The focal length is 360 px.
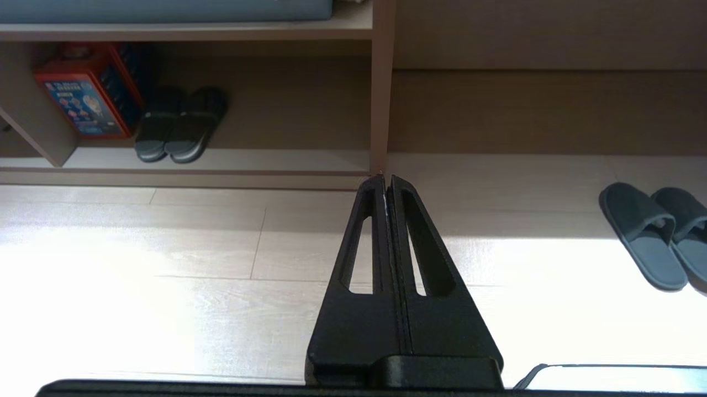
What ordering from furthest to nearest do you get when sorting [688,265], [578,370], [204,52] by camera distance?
1. [204,52]
2. [688,265]
3. [578,370]

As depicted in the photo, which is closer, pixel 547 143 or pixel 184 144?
pixel 184 144

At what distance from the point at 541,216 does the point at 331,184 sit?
51.9 cm

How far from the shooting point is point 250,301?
2.488 ft

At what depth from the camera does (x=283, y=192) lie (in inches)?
36.79

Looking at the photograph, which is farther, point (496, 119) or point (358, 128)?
point (496, 119)

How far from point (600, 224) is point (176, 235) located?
1.016 m

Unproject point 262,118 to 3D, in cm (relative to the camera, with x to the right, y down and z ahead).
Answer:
(-25.7, -22.9, 99.7)

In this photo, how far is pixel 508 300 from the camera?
747 millimetres

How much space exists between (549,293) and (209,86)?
107.0 cm

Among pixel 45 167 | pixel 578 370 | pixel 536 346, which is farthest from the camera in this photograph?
pixel 45 167

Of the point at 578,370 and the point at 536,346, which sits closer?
the point at 578,370

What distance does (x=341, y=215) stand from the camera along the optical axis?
2.901 feet

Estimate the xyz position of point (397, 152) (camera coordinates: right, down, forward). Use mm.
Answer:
(120, -135, 1006)

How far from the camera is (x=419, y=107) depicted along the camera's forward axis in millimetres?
1111

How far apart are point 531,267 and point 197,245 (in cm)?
76.7

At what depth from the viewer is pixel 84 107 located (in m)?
0.875

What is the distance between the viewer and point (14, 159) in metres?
0.921

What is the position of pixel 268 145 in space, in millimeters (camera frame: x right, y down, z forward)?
(-224, -142, 931)

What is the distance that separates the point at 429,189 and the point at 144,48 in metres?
0.936

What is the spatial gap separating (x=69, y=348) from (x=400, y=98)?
1.042 metres

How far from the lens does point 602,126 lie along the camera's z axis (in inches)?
40.94

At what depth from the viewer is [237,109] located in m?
1.022
